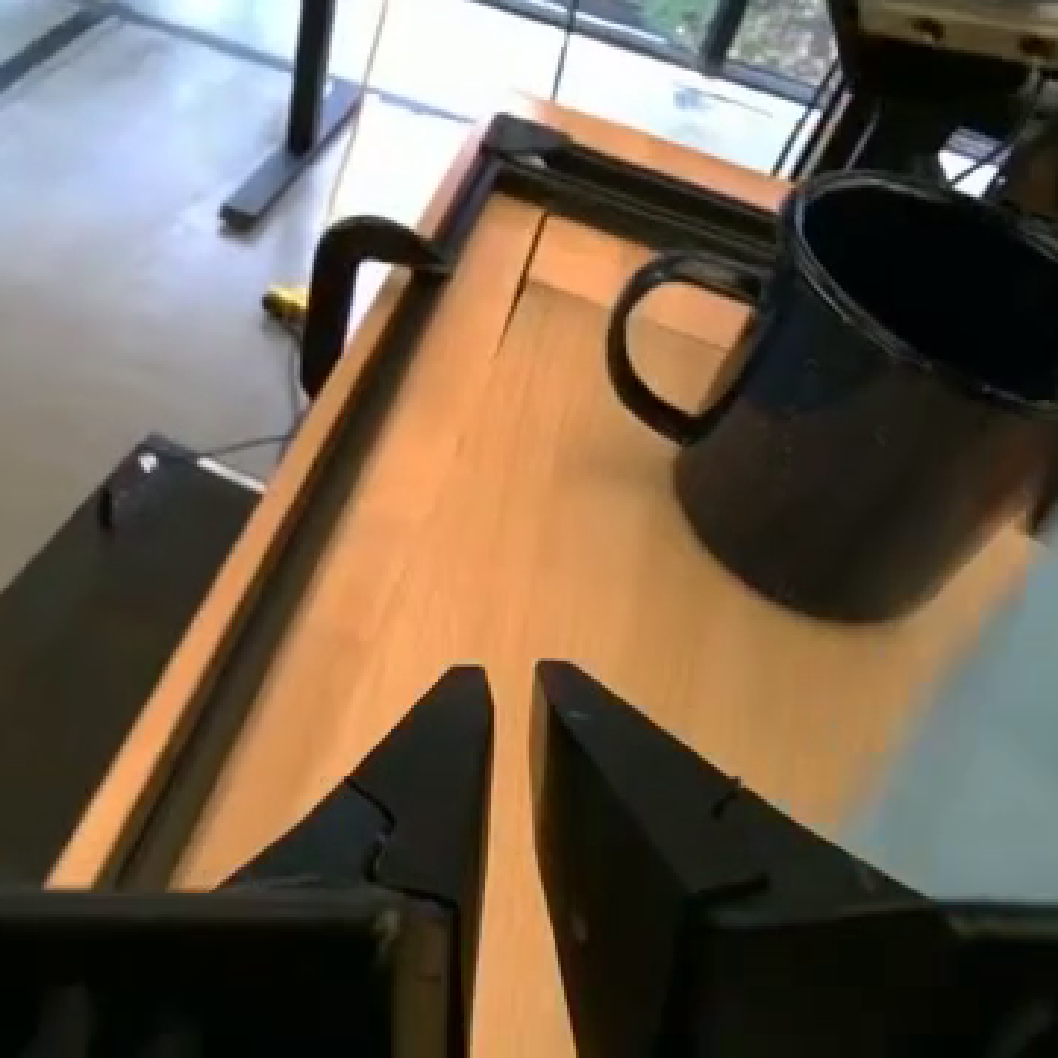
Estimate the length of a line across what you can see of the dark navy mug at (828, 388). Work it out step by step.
Real span ≈ 12.4 cm
Edges: (769, 596), (889, 178)
Span in pixels = sqrt((889 - 769)^2 + (596 - 178)^2) = 435 px
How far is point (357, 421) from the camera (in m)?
0.488
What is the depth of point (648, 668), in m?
0.248
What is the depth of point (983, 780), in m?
0.133
